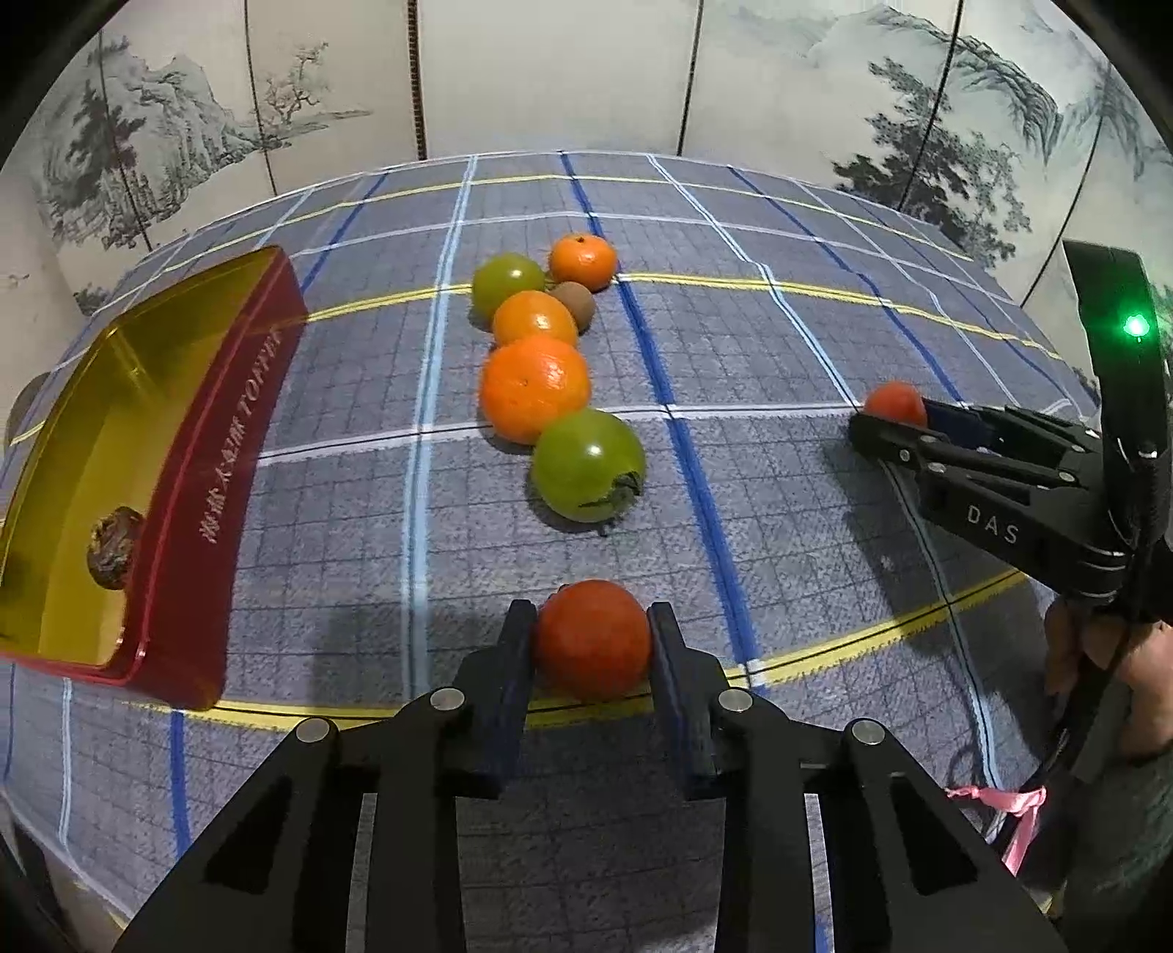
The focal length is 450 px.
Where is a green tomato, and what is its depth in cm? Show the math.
Location: (589, 466)
Opposite edges: (547, 507), (629, 426)
Size in the image = sqrt((629 - 547)**2 + (507 - 426)**2) = 115 px
Actual size ~ 3.6 cm
Distance = focal length * actual size / size in the image = 450 * 3.6 / 115 = 14.1 cm
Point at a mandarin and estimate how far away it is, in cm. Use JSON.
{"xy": [583, 261], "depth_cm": 21.5}
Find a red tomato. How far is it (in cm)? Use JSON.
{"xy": [592, 638], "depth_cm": 9.8}
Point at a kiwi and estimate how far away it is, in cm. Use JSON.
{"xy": [574, 303], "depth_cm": 19.5}
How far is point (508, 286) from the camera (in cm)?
19.0
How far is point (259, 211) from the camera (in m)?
0.36
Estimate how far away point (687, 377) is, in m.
0.20
